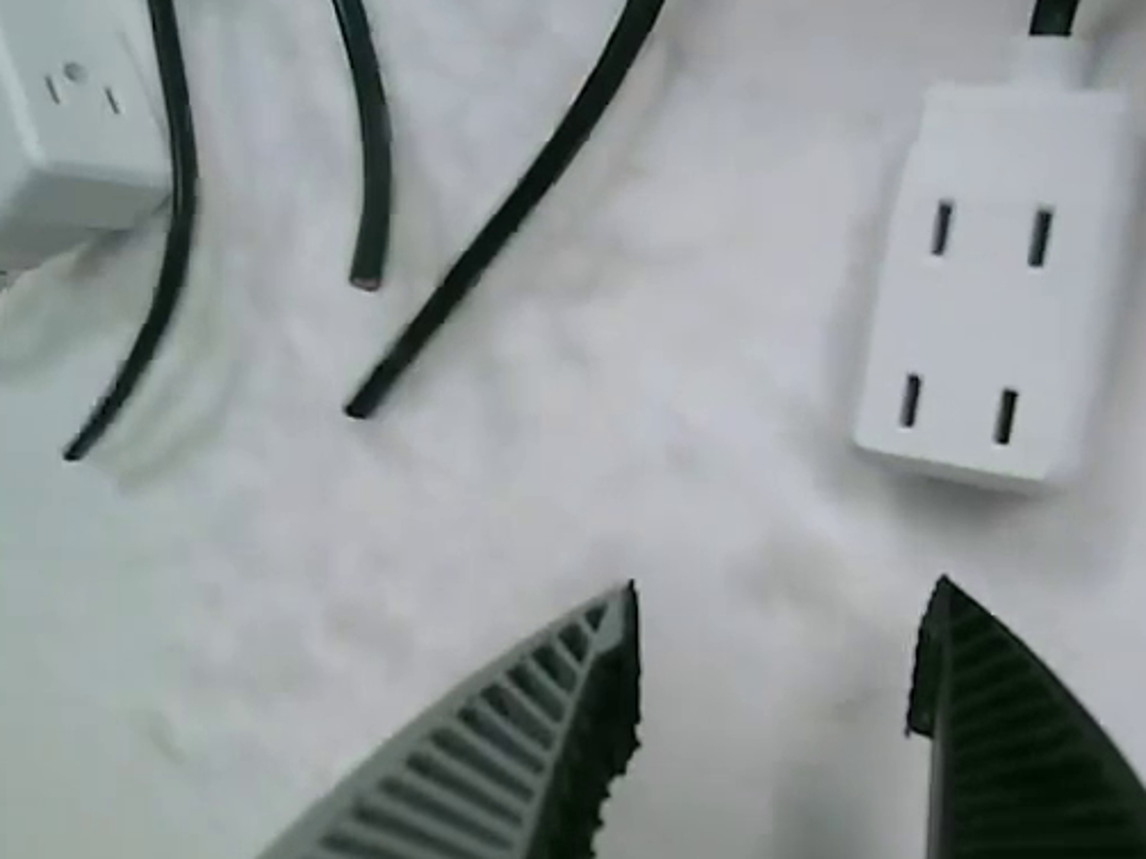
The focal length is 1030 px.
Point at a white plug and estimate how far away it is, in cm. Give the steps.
Position in the image: (1014, 206)
Opposite edges: (966, 482), (1043, 40)
Size in the image = √((1043 − 966)² + (482 − 40)²) = 449 px
Real size ≈ 5.6 cm
Distance = focal length × real size ÷ size in the image = 1030 × 5.6 ÷ 449 = 12.8 cm
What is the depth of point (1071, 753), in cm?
9.5
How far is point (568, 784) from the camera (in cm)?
9.5
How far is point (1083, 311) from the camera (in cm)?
12.0
